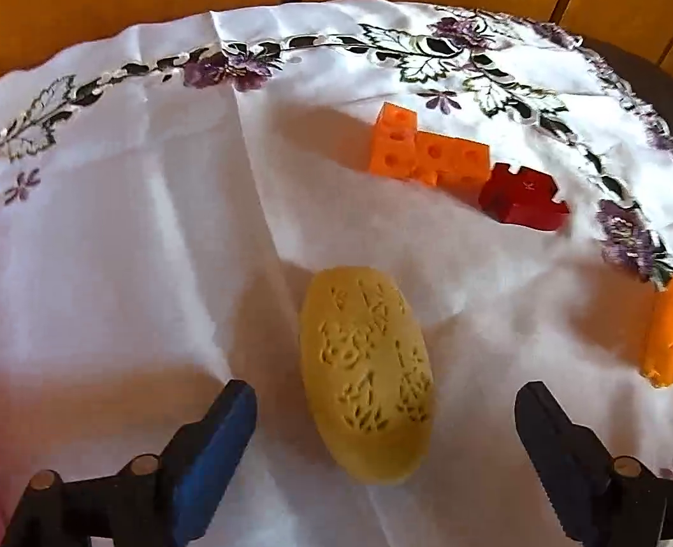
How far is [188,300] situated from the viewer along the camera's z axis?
14.6 cm

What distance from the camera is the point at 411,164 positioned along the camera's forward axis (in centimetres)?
18.1

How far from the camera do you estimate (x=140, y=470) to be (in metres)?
0.071

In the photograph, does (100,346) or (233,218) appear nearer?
(100,346)

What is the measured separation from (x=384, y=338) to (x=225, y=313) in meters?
0.065

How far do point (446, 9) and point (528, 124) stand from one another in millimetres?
189

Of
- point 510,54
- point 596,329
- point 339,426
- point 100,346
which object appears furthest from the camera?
point 510,54

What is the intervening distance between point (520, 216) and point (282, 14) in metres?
0.265

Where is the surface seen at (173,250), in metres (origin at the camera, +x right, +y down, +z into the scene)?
(-0.070, -0.010, 0.157)

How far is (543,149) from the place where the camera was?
22.4 cm

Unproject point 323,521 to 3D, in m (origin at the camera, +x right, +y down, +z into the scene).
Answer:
(-0.006, 0.080, 0.109)

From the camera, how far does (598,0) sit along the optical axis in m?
0.391

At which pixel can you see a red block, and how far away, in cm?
[522, 197], 17.9 cm

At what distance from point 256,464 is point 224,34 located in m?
0.292

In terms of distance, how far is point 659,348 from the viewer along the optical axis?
0.450ft

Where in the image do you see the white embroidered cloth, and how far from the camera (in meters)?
(133, 241), 0.157 meters

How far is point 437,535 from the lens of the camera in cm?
10.8

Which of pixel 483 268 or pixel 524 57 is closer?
pixel 483 268

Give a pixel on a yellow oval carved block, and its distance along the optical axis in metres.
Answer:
[367, 371], 0.107 metres

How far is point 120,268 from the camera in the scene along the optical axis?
15.0cm
